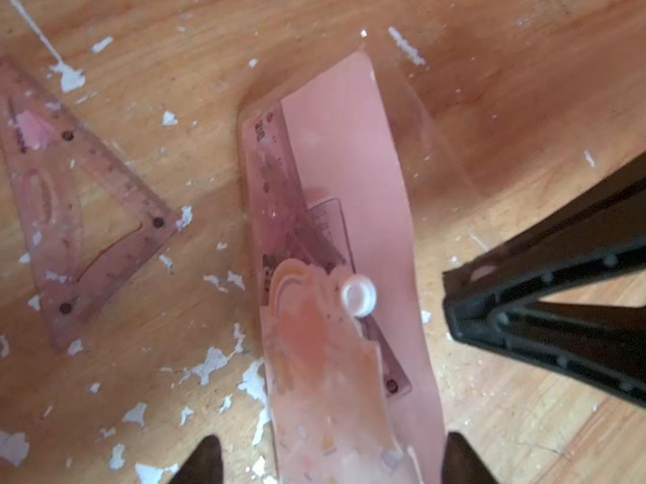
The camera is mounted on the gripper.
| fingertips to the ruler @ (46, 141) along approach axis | 4 in. |
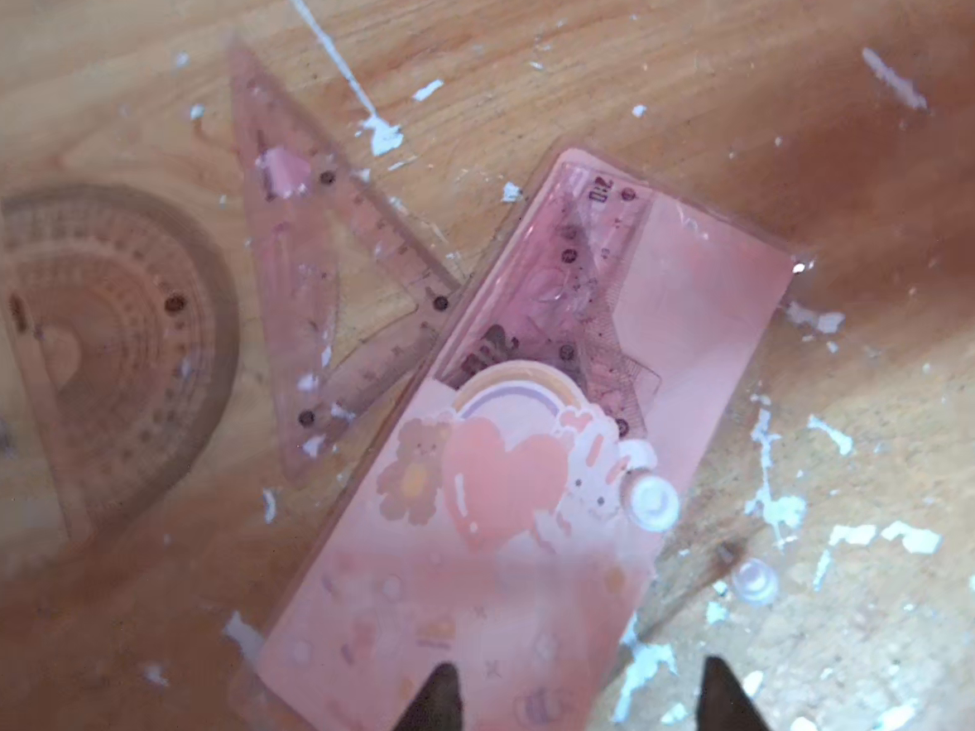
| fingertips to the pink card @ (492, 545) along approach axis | 2 in. |
